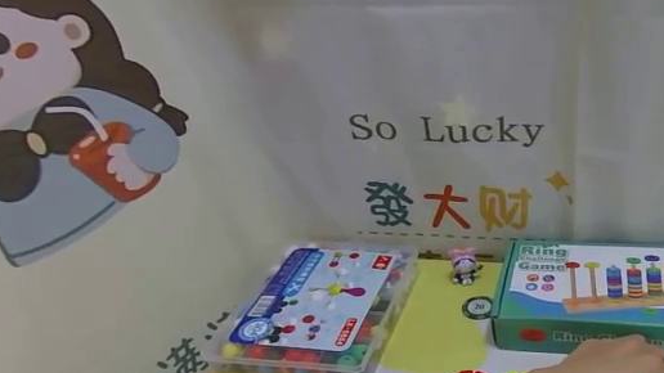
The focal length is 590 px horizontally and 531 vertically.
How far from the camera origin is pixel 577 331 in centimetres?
54.1

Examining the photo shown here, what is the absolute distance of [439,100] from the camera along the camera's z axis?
0.647 meters

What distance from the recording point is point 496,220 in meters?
0.699

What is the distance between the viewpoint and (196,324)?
80.9 centimetres

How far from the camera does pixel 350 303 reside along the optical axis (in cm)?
65.0

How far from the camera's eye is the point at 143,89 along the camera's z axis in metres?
0.692

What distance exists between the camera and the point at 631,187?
0.597 m

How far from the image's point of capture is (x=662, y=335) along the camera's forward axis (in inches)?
19.70

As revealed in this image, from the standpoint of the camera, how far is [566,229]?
0.669 metres
